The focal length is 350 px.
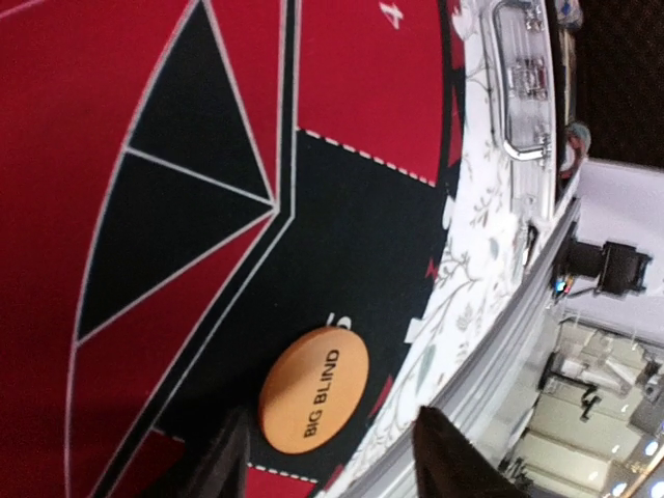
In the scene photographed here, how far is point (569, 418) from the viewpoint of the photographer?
10.150 feet

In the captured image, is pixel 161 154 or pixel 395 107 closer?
pixel 161 154

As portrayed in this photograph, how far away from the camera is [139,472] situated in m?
0.073

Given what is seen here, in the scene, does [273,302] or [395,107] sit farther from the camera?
[395,107]

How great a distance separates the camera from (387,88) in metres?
0.114

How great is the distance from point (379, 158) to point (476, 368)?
0.225 metres

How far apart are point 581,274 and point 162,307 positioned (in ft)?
1.998

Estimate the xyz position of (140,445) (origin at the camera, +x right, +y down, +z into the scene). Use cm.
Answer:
(-4.9, 5.2, 7.3)

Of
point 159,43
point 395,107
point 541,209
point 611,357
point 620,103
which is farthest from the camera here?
point 611,357

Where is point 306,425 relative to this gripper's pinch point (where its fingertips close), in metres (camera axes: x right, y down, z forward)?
(-0.008, 0.012, 0.019)

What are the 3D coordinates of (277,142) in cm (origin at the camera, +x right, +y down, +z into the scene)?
(-1.3, -2.6, 8.8)

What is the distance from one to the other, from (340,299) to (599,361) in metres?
1.441

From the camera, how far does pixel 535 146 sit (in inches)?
8.02

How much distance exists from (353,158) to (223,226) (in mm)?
48

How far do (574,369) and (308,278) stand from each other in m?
1.504

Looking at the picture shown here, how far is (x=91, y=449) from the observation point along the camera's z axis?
0.206 feet

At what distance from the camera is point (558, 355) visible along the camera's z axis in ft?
3.217

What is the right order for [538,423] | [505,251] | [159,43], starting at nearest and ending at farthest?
[159,43] < [505,251] < [538,423]

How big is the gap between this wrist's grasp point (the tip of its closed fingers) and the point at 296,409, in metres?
0.019

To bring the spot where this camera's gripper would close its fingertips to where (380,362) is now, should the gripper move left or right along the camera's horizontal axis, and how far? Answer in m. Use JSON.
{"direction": "right", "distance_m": 0.021}

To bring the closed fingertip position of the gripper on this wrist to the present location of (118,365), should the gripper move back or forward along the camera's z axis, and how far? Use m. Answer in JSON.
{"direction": "back", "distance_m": 0.026}

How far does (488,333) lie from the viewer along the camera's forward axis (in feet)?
0.865

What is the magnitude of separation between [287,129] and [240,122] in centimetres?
1.4

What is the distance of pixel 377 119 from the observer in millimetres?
113

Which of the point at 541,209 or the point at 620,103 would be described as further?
the point at 620,103

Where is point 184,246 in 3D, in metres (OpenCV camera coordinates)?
(-0.033, 0.000, 0.075)

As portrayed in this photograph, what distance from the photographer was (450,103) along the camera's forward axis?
147 millimetres
